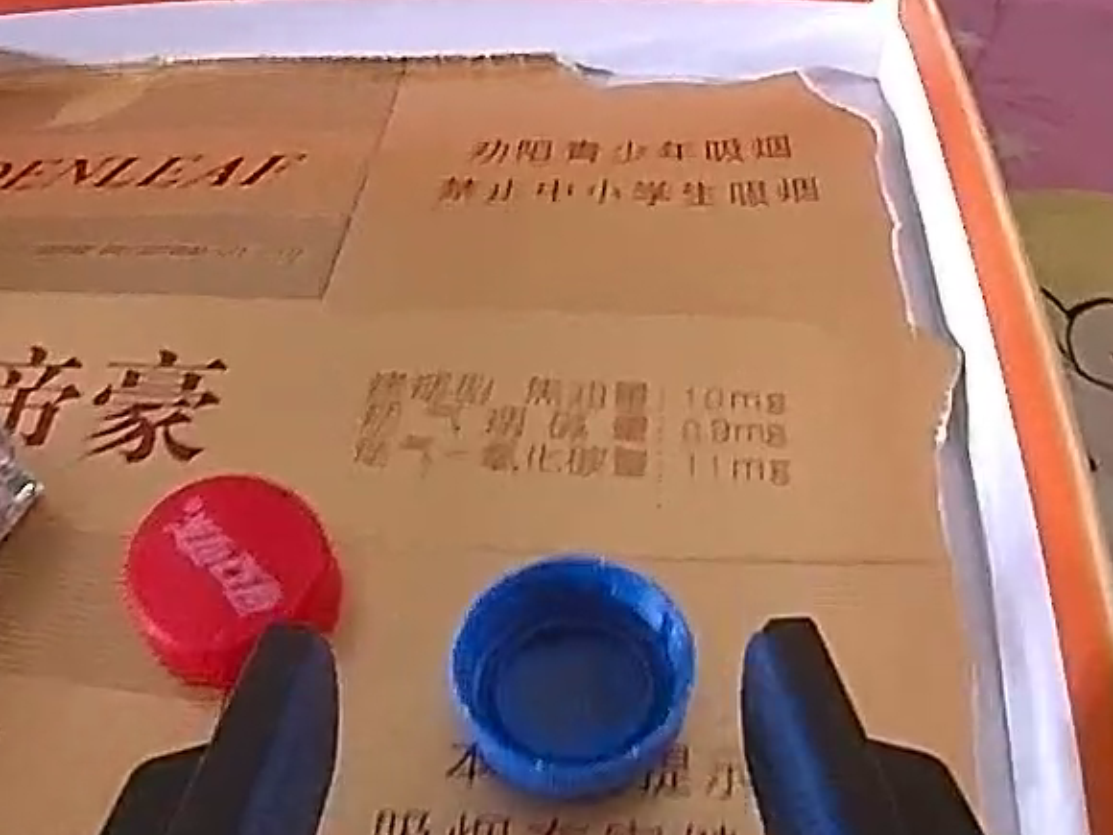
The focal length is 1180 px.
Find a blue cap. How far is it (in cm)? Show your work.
Position in the image: (570, 672)
Opposite edges: (449, 679), (695, 679)
Apparent size = 695 - 449 = 246 px
Actual size ≈ 3.1 cm
Depth = focal length · actual size / apparent size = 1180 · 3.1 / 246 = 14.9 cm
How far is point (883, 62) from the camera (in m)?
0.241
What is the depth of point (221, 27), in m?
0.259
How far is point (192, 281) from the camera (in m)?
0.209
